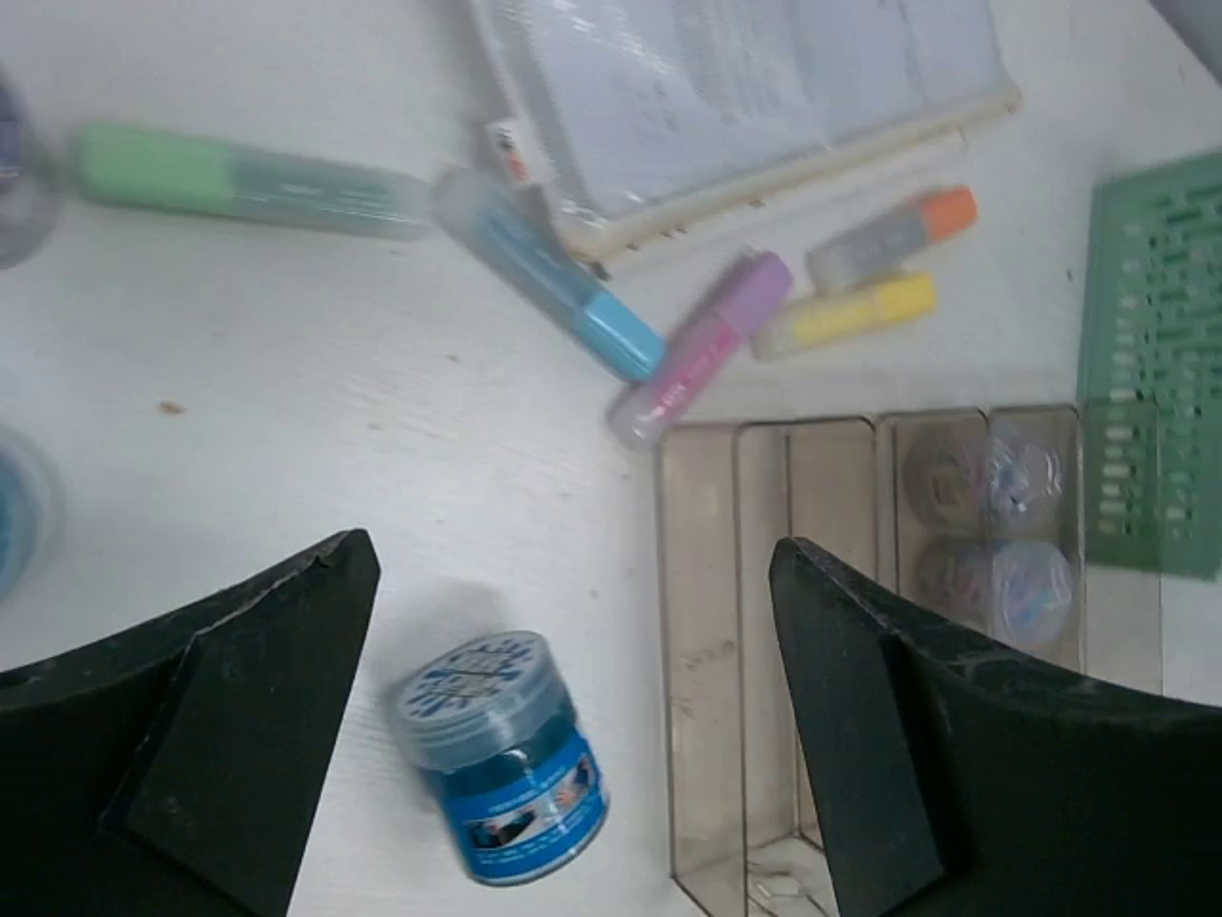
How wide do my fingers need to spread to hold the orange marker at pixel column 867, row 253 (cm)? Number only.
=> 2.6
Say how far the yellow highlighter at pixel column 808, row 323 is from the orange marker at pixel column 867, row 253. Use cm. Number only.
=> 5.6
